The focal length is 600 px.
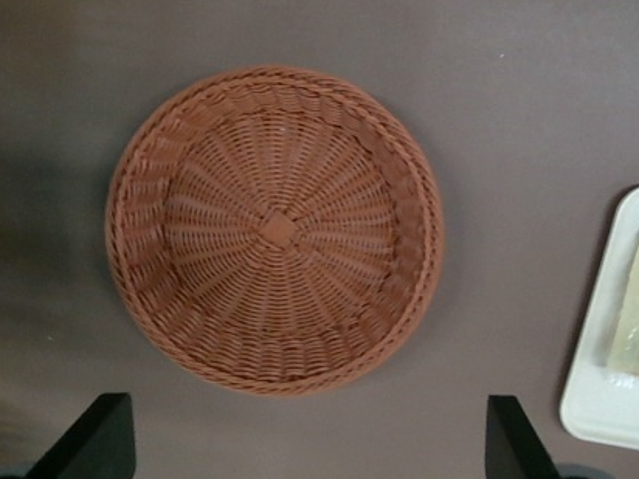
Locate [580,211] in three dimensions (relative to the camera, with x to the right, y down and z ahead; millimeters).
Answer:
(248, -26, 555)

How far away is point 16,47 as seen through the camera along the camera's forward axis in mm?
557

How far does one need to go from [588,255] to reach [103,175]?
46.8 centimetres

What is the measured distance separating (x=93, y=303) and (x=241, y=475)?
23.2 centimetres

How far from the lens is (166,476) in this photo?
645mm

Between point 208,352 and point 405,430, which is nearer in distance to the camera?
point 208,352

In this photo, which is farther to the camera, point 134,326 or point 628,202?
point 134,326

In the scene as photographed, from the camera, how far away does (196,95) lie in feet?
1.66

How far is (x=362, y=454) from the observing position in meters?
0.63

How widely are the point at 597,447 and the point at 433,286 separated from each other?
26.7 centimetres

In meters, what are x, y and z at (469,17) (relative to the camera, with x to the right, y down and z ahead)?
(0.134, -0.199, 0.522)

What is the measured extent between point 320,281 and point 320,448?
0.18m

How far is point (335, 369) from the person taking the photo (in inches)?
21.65

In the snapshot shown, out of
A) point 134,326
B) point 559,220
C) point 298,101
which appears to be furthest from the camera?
point 134,326

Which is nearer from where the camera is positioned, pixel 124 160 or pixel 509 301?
pixel 124 160

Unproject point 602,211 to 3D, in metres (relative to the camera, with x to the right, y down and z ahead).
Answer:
(0.269, -0.026, 0.553)

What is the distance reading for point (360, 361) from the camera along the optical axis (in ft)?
1.79

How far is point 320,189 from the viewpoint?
55.6 centimetres

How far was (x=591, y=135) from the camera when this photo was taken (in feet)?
1.76

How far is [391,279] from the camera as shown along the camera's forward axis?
0.56 m

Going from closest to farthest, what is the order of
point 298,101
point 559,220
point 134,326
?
point 298,101, point 559,220, point 134,326

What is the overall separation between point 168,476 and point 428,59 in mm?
494

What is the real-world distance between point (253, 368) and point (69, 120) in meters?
0.29
